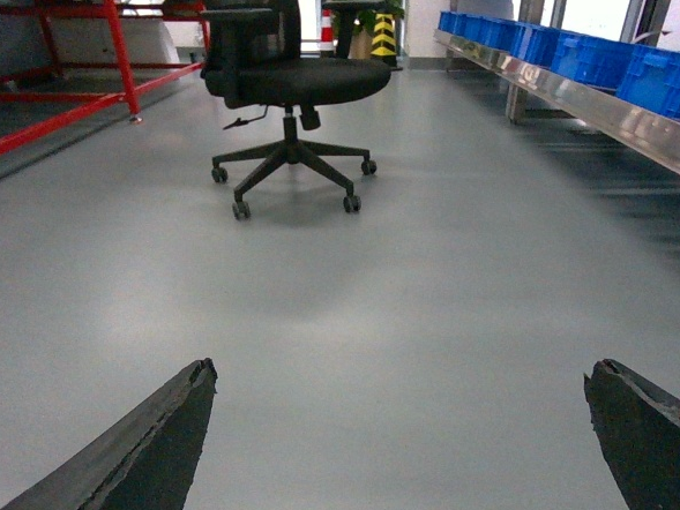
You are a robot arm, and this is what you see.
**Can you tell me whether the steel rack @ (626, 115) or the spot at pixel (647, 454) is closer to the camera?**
spot at pixel (647, 454)

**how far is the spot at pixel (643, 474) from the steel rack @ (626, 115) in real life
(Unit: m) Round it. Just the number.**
1.5

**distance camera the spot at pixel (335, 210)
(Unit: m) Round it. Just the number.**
1.6

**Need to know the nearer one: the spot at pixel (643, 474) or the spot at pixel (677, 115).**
spot at pixel (643, 474)

